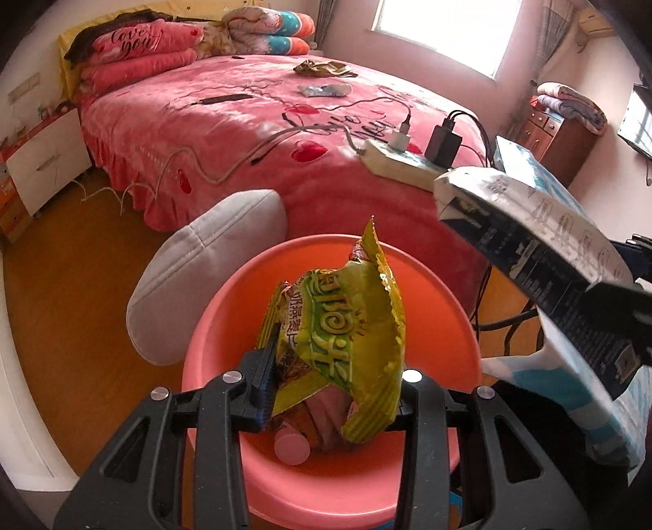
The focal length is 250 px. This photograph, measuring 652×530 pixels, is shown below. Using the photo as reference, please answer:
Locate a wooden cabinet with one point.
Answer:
(558, 138)

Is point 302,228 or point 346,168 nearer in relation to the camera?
point 346,168

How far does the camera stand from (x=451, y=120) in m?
0.32

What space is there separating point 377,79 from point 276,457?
1.48 m

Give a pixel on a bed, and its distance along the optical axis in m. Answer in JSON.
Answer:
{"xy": [253, 135], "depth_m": 0.376}

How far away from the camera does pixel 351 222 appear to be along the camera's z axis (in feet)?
1.06

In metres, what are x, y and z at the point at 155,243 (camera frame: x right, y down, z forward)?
(-0.552, -0.076, 0.694)

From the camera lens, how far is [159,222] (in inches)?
22.64

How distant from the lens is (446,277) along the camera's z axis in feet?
0.97

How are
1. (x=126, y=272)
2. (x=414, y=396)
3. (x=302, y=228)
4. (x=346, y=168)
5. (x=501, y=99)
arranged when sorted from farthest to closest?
1. (x=501, y=99)
2. (x=126, y=272)
3. (x=302, y=228)
4. (x=346, y=168)
5. (x=414, y=396)

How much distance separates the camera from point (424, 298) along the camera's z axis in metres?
0.21

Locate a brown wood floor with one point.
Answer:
(73, 261)

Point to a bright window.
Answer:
[443, 29]

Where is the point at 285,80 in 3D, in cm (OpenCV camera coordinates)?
(-12.9, -65.2, 69.5)

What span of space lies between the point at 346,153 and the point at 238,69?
0.94 metres

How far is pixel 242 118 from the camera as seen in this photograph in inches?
15.99

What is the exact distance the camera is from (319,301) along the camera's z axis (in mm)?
86

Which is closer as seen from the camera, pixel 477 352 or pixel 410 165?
pixel 477 352

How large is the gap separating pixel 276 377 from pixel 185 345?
18.9 centimetres

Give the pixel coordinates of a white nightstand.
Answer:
(44, 159)

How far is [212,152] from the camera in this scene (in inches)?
15.17

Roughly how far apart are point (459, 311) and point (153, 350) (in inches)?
11.46
